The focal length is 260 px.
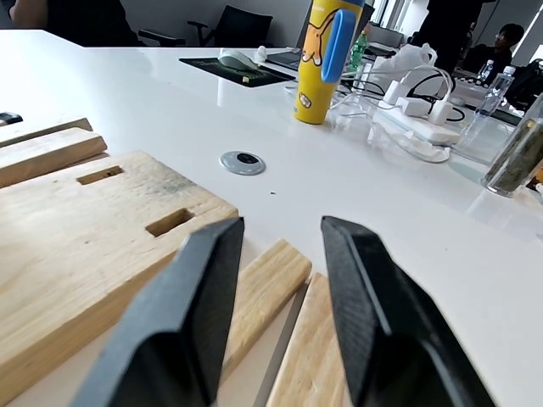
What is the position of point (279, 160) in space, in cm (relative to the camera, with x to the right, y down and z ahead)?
(0.6, -7.9, 35.9)

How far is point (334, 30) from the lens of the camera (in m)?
0.403

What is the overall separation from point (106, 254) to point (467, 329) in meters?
0.265

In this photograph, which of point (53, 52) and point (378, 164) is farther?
point (53, 52)

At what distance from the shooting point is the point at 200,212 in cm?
20.6

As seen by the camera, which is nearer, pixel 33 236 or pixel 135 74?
pixel 33 236

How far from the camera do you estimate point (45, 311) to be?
128mm

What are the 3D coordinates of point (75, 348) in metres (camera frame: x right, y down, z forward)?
(-0.105, 0.069, 0.135)

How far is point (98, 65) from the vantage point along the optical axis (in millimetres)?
521

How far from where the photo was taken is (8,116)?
284 millimetres

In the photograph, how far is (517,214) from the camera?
0.380m

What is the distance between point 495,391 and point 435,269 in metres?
0.105

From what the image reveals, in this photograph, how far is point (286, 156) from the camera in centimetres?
37.3

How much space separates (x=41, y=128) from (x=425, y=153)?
57.3cm

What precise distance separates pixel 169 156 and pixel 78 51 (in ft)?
1.683

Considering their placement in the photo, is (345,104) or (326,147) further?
(345,104)

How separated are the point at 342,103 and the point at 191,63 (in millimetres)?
425

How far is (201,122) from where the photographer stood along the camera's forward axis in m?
0.405

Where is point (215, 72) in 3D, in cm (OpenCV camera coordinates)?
(-15.7, -37.9, 67.6)

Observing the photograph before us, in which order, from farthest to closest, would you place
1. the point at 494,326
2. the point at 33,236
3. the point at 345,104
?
the point at 345,104, the point at 494,326, the point at 33,236

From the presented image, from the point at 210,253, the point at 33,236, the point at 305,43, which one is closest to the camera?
the point at 210,253

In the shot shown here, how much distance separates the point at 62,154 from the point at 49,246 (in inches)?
4.89

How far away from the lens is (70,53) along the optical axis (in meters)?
0.551
